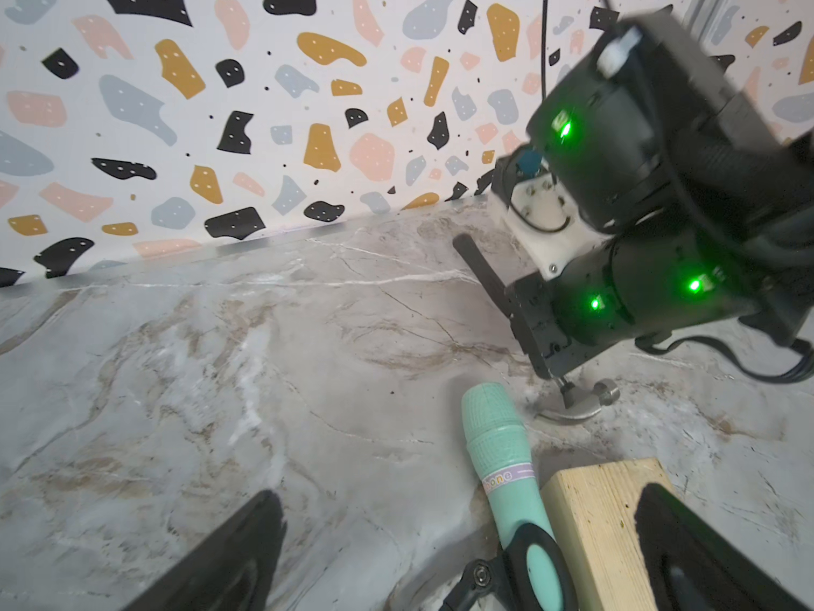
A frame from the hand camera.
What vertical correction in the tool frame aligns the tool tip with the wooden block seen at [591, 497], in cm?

Move 12.7 cm down.

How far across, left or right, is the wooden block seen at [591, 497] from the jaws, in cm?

Approximately 8.7 cm right.

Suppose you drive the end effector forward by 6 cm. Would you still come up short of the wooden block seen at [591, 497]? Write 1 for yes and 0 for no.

1

